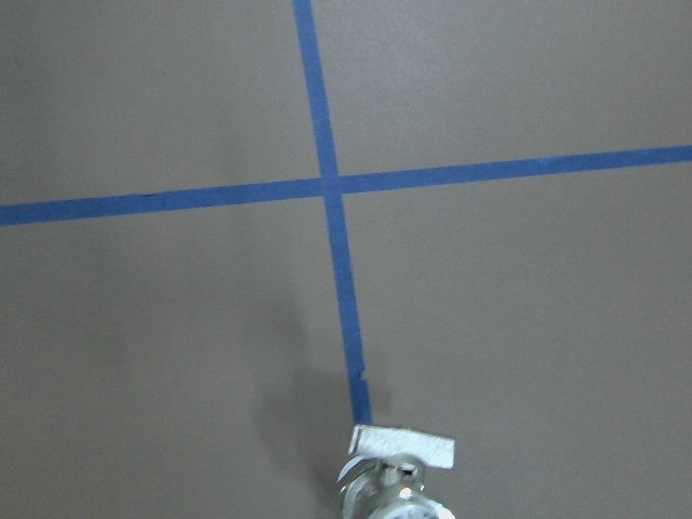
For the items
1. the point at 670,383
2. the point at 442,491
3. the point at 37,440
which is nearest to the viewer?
the point at 37,440

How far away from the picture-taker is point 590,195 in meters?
0.293

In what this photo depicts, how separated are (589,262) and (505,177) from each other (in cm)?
7.0

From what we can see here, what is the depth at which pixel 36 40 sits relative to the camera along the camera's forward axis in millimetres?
256

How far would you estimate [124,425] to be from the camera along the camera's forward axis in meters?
0.249

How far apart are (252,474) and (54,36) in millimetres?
247

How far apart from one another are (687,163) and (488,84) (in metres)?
0.133

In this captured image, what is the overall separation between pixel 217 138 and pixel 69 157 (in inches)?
2.93

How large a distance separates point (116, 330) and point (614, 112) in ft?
1.003

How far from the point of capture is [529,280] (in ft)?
0.932

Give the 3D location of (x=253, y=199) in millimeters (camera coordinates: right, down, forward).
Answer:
(-49, -33, 266)

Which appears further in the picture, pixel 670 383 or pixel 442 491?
pixel 670 383

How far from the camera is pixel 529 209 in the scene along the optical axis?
287mm

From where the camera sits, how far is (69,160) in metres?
0.255

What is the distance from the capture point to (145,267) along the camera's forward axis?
256mm

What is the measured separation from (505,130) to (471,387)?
14.7cm

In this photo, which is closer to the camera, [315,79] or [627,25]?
[315,79]

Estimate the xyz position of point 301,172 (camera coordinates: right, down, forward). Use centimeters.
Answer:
(-2.4, -4.8, 27.1)

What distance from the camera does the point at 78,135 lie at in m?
0.256

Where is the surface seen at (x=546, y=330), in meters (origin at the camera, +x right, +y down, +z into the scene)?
(0.113, 0.039, 0.283)

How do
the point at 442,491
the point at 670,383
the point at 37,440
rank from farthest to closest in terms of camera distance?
the point at 670,383
the point at 442,491
the point at 37,440

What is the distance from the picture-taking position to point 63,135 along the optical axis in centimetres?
25.5
